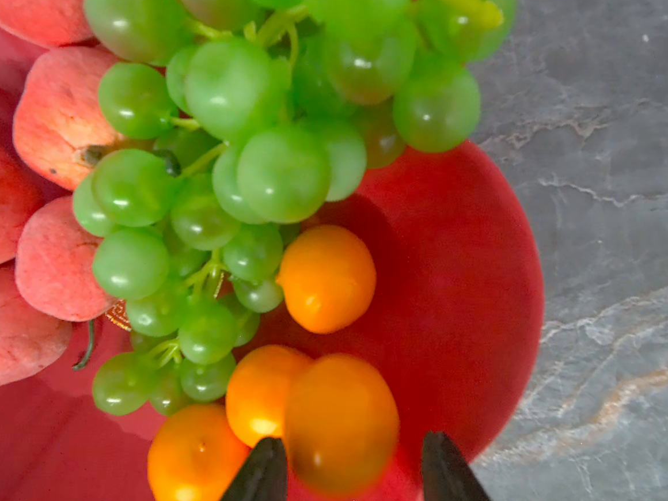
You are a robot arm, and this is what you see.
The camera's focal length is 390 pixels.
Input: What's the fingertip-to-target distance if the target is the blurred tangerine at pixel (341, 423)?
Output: Around 0.009 metres.
